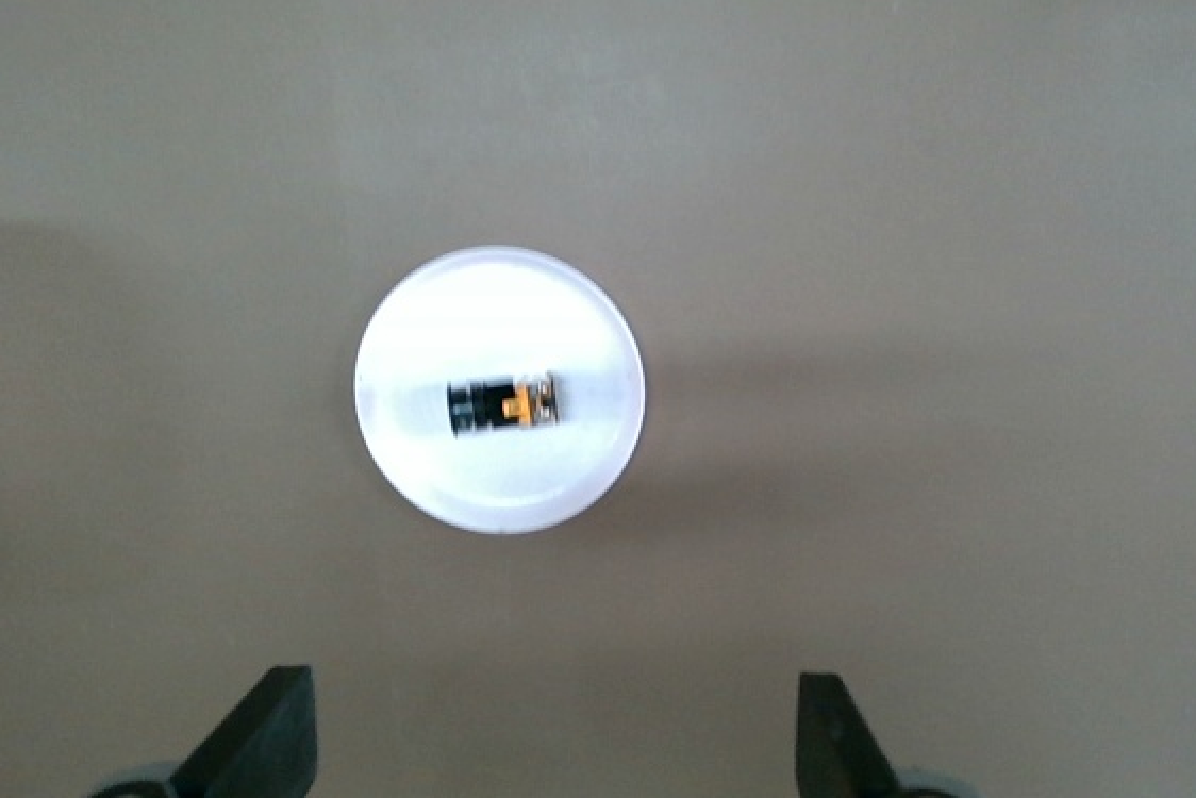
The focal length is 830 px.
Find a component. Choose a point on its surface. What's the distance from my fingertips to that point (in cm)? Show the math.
Where the fingertips would meet: at (563, 693), depth ≈ 16.4 cm
Component: at (507, 401), depth ≈ 51.4 cm
Forward = object depth - fingertip depth = 51.4 - 16.4 = 35.0 cm
Right of the fingertips ≈ -5.8 cm
Down from the fingertips ≈ -5.5 cm
Total distance = sqrt(forward^2 + right^2 + down^2) = sqrt(35.0^2 + (-5.8)^2 + (-5.5)^2) = 35.9 cm
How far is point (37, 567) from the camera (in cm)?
56.7
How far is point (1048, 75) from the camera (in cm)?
50.9
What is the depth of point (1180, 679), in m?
0.596
